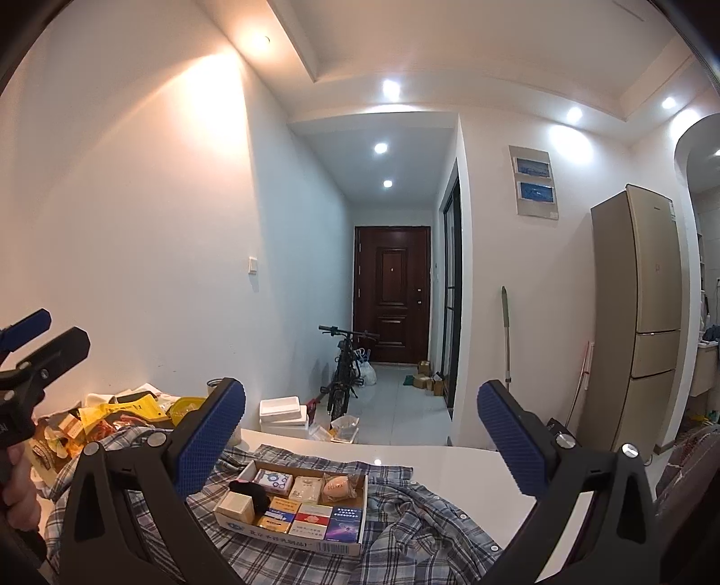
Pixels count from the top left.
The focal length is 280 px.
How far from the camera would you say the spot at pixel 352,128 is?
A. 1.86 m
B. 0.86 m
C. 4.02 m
A. 1.86 m
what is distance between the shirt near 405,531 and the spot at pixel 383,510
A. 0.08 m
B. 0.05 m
A. 0.08 m
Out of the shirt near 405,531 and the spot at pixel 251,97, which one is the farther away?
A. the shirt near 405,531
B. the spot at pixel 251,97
B. the spot at pixel 251,97
